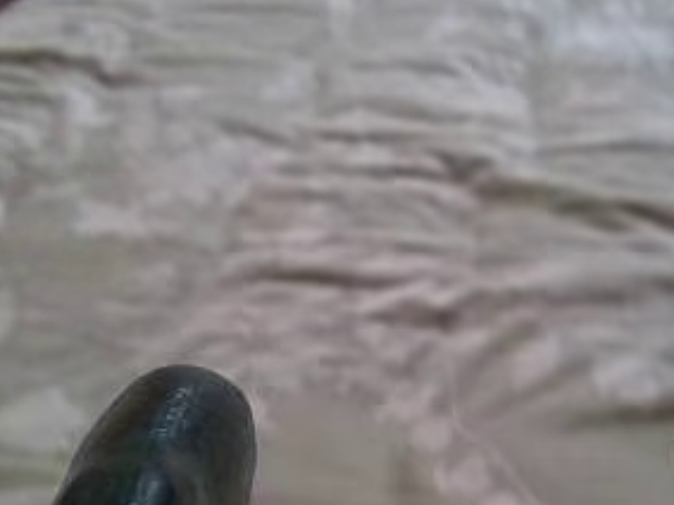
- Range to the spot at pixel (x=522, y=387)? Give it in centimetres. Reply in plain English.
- I'd say 41.8 centimetres.
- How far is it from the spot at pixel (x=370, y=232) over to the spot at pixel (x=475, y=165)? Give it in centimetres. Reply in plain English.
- It's about 7.7 centimetres.
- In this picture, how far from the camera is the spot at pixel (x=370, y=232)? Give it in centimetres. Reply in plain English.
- Around 51.7 centimetres.
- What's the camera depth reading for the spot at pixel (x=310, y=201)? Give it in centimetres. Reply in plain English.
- 54.7 centimetres or so.
